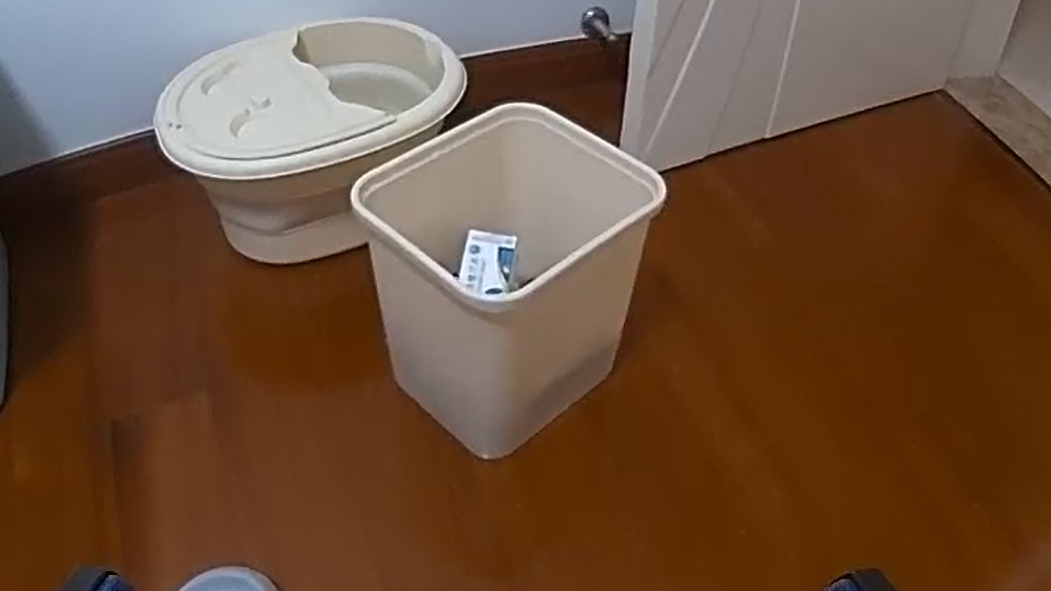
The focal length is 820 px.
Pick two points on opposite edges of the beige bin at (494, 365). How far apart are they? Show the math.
Real size ≈ 30.1 cm
Opposite edges: (387, 339), (666, 196)
Size in pixels = √((666 - 387)² + (339 - 196)²) = 314 px
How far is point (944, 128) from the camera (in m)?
1.286
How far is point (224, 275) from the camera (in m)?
1.020
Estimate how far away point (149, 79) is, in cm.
104.6
